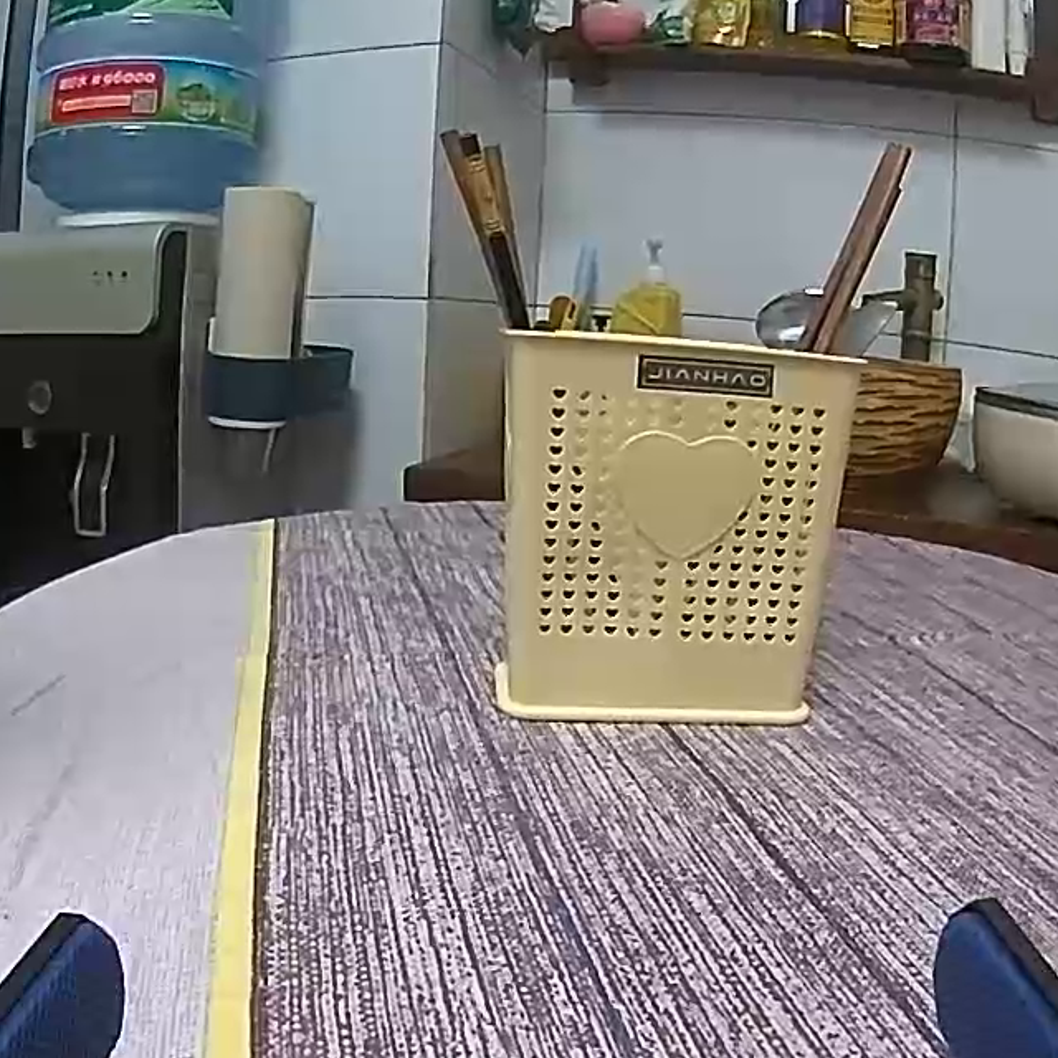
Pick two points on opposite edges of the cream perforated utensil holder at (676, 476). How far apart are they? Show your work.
Real size: about 13.2 cm
Opposite edges: (506, 524), (832, 532)
Size in pixels = sqrt((832 - 506)^2 + (532 - 524)^2) = 326 px
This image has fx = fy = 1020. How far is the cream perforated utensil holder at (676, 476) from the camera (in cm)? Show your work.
Depth = focal length * real size / size in pixels = 1020 * 13.2 / 326 = 41.3 cm
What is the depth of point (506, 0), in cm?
106.2
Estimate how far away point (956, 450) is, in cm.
125.1
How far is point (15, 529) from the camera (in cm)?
101.1
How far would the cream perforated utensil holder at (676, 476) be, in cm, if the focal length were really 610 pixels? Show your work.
Depth = focal length * real size / size in pixels = 610 * 13.2 / 326 = 24.7 cm
